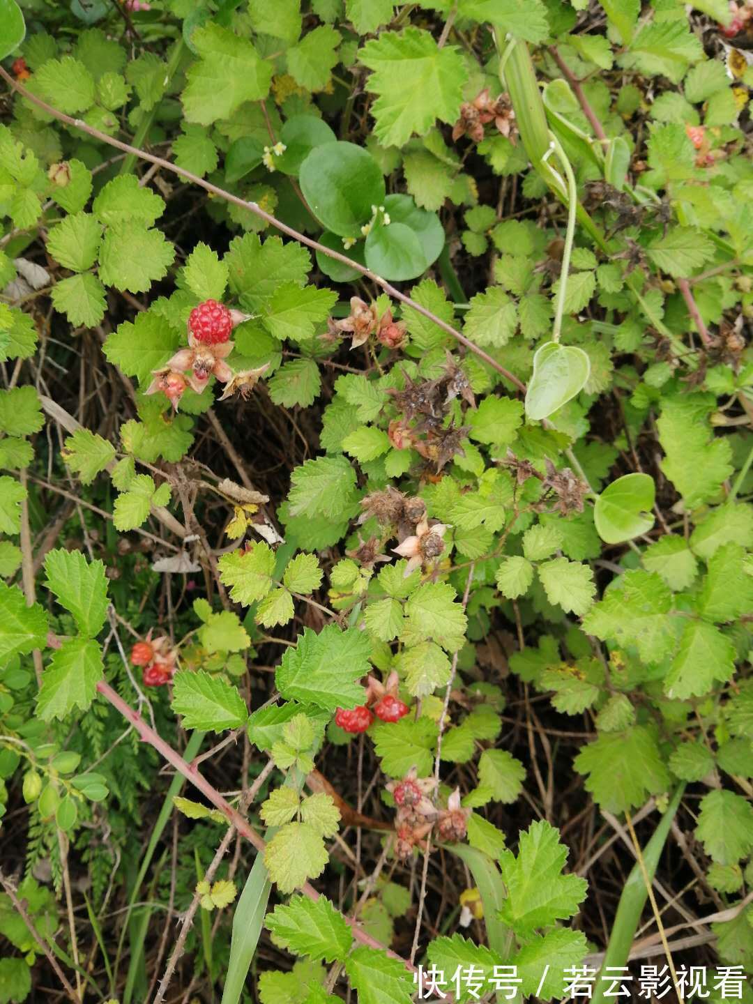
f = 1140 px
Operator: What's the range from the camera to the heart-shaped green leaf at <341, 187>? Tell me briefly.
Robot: Approximately 0.323 m.
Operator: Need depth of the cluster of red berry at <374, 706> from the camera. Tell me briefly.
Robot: Looks like 0.316 m.
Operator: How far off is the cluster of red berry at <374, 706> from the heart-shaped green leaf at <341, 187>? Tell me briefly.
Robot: Roughly 0.146 m.
